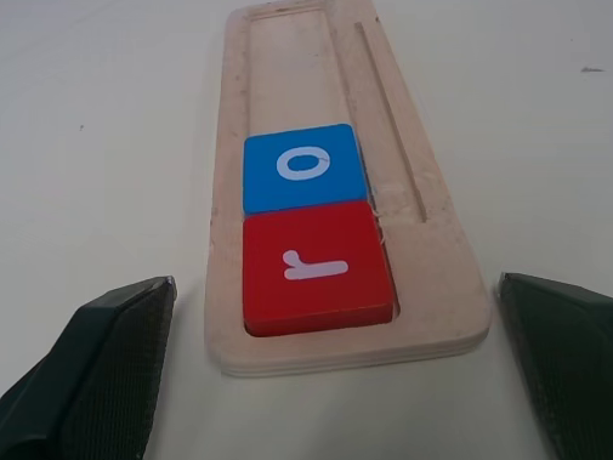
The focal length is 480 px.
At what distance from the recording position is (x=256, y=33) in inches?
7.64

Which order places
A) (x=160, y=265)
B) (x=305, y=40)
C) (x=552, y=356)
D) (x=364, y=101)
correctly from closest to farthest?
(x=552, y=356)
(x=160, y=265)
(x=364, y=101)
(x=305, y=40)

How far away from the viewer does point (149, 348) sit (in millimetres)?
88

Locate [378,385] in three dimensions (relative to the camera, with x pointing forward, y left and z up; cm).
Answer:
(9.6, -1.5, -3.2)

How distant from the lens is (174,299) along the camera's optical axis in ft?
0.358

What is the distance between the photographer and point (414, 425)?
0.090 meters

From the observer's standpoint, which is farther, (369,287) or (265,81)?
(265,81)

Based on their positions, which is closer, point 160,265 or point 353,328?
point 353,328

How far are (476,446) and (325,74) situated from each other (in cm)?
12.6

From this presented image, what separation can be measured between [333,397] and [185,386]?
0.103ft

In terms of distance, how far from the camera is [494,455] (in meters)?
0.086

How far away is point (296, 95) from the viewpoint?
161 millimetres

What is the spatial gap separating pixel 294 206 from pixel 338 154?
2.1 cm

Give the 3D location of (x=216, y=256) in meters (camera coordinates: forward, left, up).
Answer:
(0.111, 0.021, -0.006)

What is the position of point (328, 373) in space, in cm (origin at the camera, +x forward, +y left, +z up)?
(9.8, -0.5, -3.0)

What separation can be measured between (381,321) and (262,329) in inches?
0.92

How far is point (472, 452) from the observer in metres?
0.087

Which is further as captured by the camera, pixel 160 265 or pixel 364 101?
pixel 364 101

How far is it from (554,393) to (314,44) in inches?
5.81

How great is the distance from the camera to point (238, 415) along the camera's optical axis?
3.70 inches

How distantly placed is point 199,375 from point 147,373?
17 mm

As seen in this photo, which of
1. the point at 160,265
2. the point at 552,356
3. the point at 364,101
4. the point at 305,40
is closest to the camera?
the point at 552,356

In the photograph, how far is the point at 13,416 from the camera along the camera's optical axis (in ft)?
0.191
